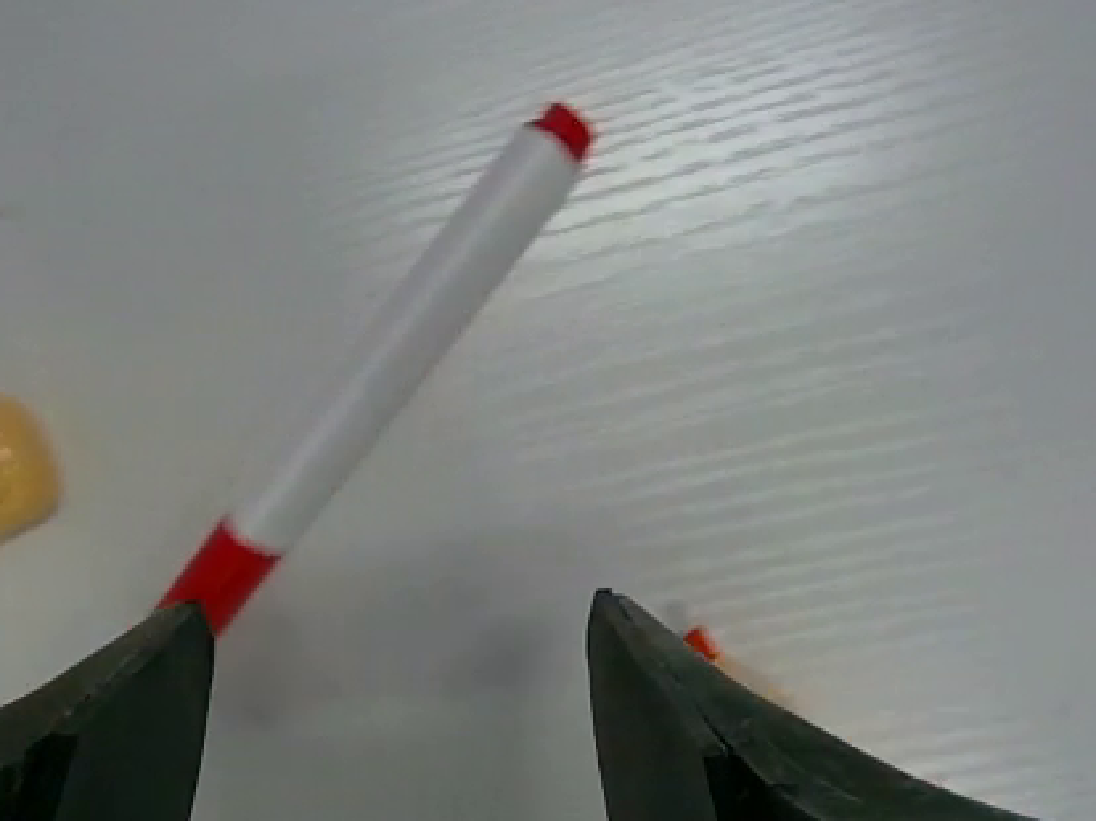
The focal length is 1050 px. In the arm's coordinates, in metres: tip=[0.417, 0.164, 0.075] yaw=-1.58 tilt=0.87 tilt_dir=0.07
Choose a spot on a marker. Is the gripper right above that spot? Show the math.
Marker: pixel (525, 184)
Going straight down, the gripper lands at: (430, 592)
Offset right in the image: about 0.019 m
Offset up in the image: about 0.072 m
Image right, in the arm's axes = (cos(yaw), sin(yaw)) = (cos(-1.58), sin(-1.58)) = (-0.009, -1.000)
Image up, in the arm's axes = (-sin(yaw), cos(yaw)) = (1.000, -0.009)
Move = offset right * image right + offset up * image up = 0.019 * (-0.009, -1.000) + 0.072 * (1.000, -0.009) = (0.072, -0.020) m
New position = tip + move = (0.417, 0.164) + (0.072, -0.020) = (0.489, 0.144) m
Distance to move = sqrt(0.072^2 + (-0.020)^2) = 0.075 m
Lined up (within 0.02 m)? 0.075 >= 0.02, so no
